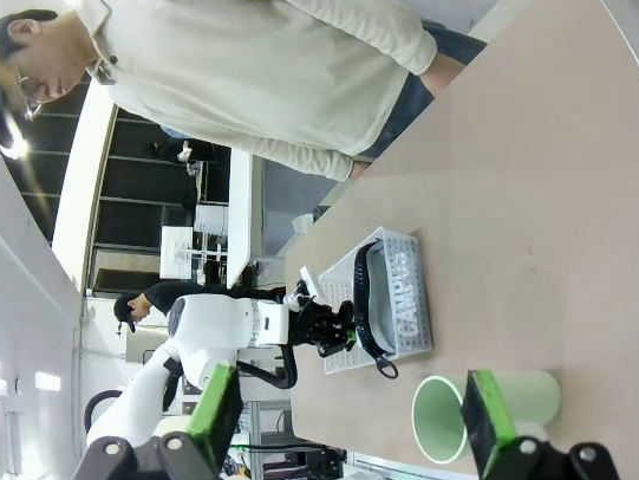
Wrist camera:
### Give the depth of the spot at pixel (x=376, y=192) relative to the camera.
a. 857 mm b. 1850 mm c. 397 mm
a

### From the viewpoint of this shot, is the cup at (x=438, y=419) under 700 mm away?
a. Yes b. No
a

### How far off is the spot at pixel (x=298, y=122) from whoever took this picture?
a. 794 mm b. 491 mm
a

